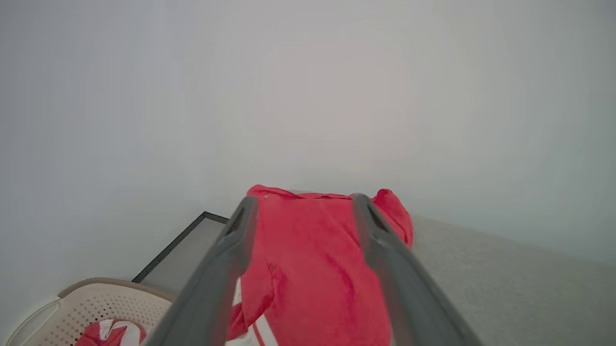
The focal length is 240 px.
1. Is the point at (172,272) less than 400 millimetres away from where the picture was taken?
No.
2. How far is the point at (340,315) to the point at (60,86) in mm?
Best guess: 540 millimetres.
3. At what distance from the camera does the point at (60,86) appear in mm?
370 millimetres.
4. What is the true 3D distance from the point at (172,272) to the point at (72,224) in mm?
The distance is about 322 millimetres.
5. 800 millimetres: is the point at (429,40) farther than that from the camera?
No.
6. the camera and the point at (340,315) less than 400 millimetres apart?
Yes.
